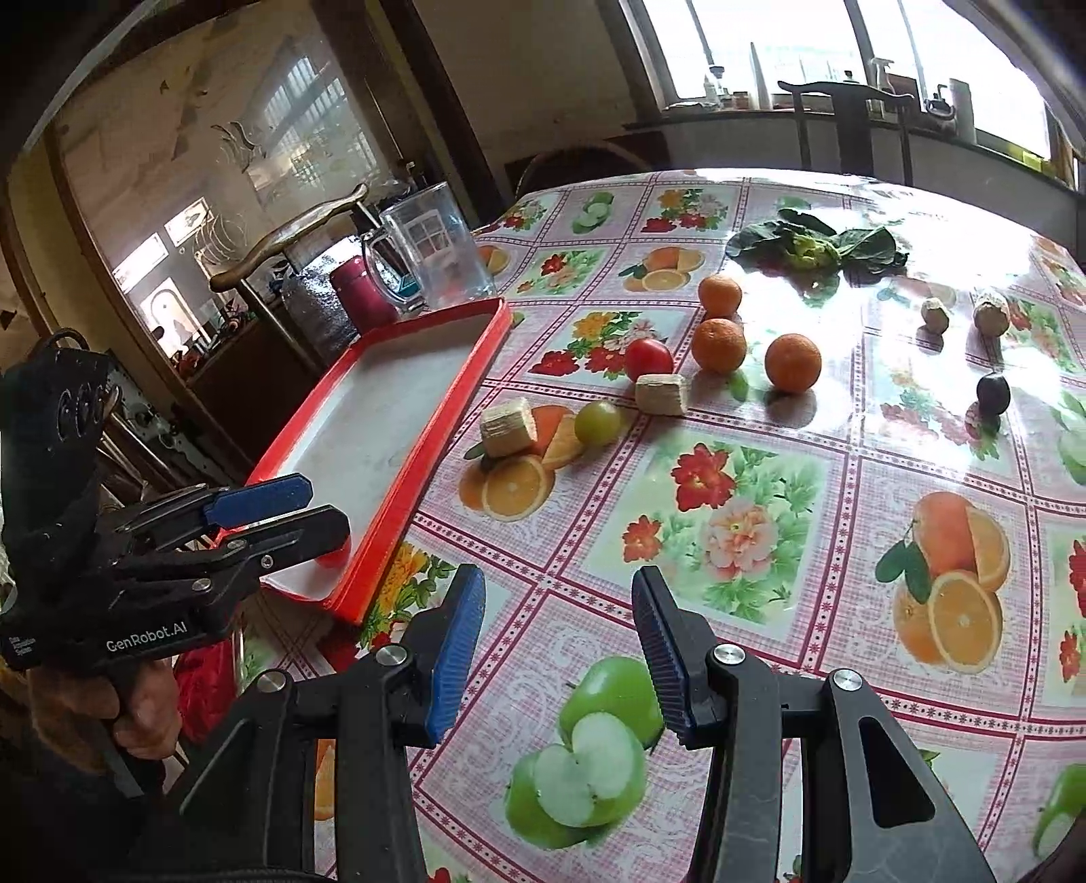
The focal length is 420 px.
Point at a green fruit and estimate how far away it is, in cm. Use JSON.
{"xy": [599, 423], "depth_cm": 22.7}
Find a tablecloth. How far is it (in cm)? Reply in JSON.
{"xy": [747, 476], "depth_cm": 19.4}
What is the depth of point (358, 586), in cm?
20.2
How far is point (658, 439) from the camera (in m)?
0.231
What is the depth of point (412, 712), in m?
0.065
